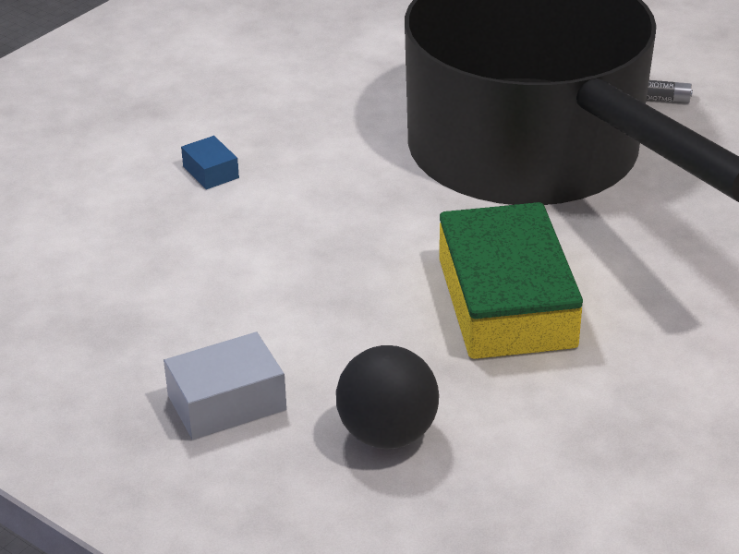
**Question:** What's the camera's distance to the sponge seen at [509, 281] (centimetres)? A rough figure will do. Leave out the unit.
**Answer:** 92

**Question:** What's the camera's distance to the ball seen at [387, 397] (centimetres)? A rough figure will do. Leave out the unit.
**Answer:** 82

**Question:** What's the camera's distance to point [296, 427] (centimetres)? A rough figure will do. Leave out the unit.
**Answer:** 87

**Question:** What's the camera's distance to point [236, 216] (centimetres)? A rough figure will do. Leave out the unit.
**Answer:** 104

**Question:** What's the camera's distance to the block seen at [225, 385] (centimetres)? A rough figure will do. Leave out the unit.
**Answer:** 86

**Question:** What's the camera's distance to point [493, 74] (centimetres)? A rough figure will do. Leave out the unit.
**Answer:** 116

